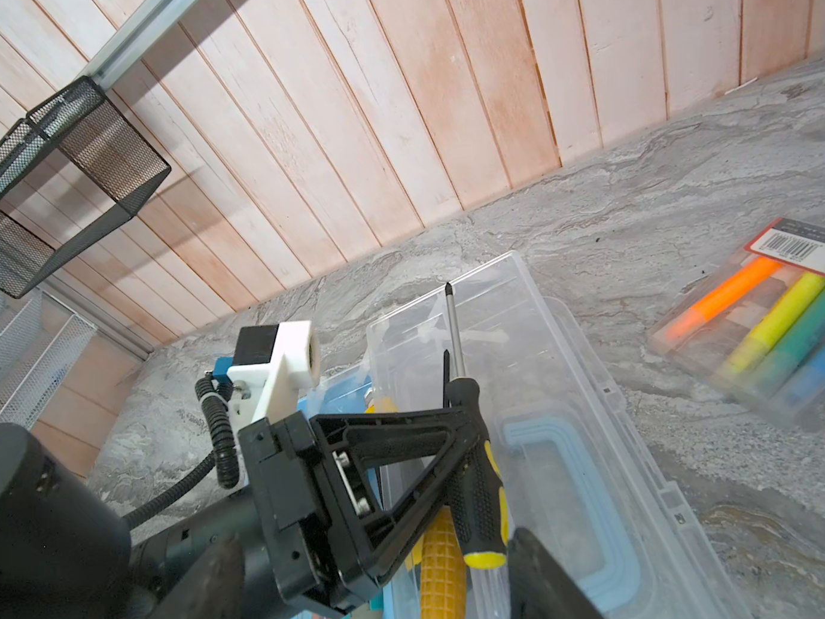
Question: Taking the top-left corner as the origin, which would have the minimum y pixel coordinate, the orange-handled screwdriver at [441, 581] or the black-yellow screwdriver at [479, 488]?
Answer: The black-yellow screwdriver.

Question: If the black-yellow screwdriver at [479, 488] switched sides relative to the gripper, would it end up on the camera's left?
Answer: Yes.

